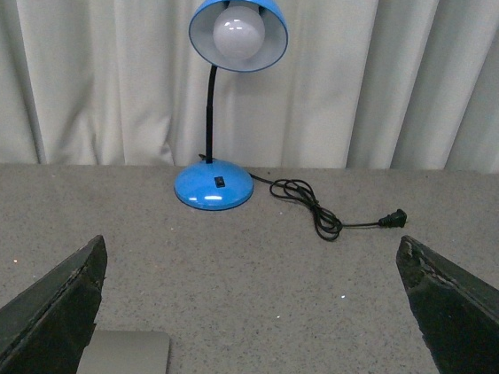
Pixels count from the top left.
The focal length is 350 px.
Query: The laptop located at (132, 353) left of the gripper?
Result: yes
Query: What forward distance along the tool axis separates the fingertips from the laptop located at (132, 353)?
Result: About 135 mm.
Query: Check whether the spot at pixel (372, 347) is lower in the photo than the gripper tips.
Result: Yes.
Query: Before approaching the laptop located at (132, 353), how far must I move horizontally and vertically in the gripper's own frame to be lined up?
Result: 93 mm left and 270 mm down.
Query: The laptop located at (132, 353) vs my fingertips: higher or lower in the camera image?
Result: Lower.
